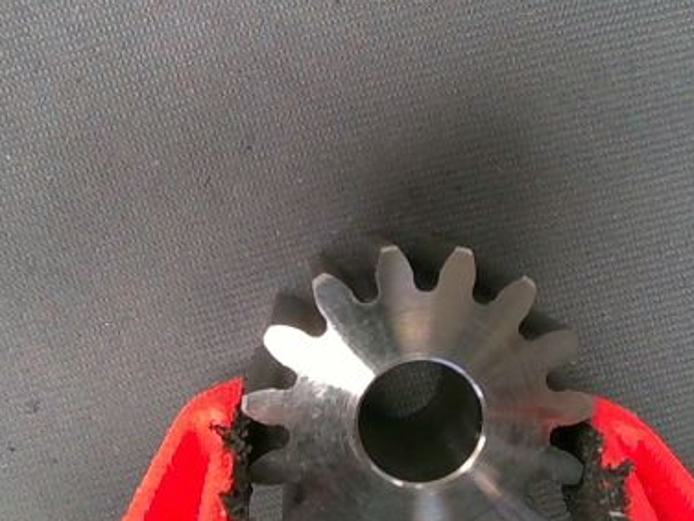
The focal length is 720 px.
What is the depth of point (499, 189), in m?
0.108
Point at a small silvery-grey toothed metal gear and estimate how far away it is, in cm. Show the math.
Position in the image: (414, 483)
Edges: (269, 388), (548, 440)
Size in pixels = √((548 - 269)² + (440 - 388)²) = 284 px
Actual size ≈ 3.4 cm
Distance from the camera = focal length · actual size / size in pixels = 720 · 3.4 / 284 = 8.6 cm
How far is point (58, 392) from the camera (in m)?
0.106
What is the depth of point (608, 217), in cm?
10.9
